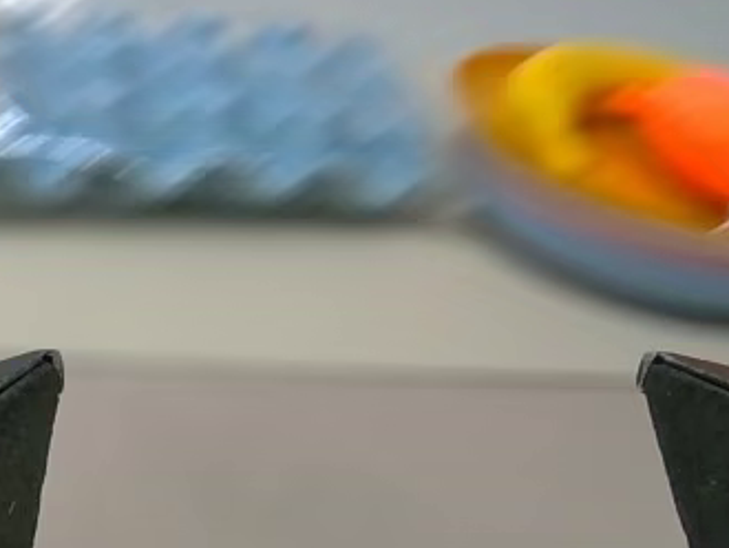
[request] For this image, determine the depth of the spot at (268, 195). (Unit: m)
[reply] It's 0.360 m away.
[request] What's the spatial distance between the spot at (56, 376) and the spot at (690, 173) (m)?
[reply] About 0.325 m apart.
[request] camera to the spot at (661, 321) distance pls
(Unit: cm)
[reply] I'd say 34.4 cm.
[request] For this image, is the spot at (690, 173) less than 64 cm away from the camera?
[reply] Yes
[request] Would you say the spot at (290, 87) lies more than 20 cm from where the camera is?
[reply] Yes
